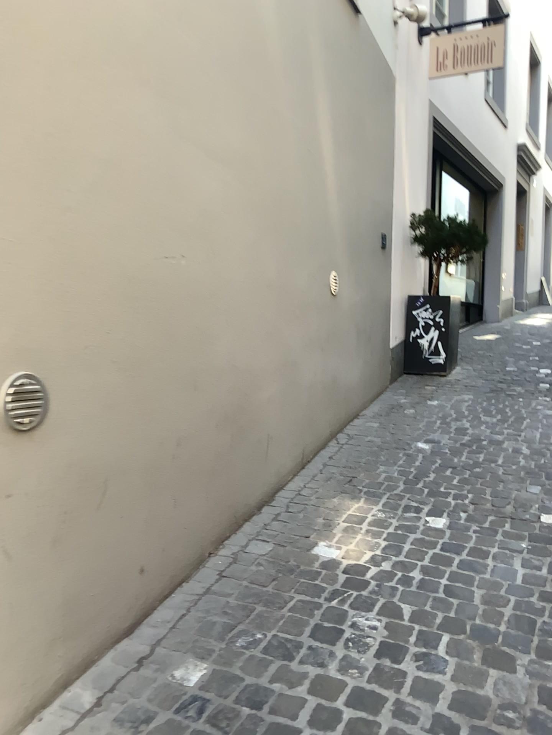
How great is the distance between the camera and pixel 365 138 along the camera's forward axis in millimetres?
4641

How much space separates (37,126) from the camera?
1.56 m

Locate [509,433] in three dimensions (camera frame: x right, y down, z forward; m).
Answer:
(1.46, 0.43, 3.85)

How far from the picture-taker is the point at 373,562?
2.38m

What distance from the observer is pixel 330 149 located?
3744 mm

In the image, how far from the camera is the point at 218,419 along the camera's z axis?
2555mm

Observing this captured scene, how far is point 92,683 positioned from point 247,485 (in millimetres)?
1215

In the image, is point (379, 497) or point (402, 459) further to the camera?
point (402, 459)

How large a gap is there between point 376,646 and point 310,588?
1.27 ft

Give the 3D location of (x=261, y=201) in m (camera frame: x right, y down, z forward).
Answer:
(-0.07, -0.77, 2.86)

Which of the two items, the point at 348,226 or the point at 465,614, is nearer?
the point at 465,614

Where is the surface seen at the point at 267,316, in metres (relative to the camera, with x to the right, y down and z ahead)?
(-0.05, -0.24, 2.98)

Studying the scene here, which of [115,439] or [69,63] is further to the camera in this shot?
[115,439]

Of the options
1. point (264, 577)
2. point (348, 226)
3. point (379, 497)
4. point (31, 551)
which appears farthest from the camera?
point (348, 226)

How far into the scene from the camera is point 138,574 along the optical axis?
204 cm

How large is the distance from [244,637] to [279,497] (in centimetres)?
116

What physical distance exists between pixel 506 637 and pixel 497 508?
3.15ft

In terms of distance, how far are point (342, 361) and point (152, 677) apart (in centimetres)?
266

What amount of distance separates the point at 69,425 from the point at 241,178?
143 centimetres

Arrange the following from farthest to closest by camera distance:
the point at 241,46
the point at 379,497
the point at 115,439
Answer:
1. the point at 379,497
2. the point at 241,46
3. the point at 115,439

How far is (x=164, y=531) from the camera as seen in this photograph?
7.18 ft

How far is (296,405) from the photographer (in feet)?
11.1

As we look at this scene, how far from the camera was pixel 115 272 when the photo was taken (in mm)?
1875
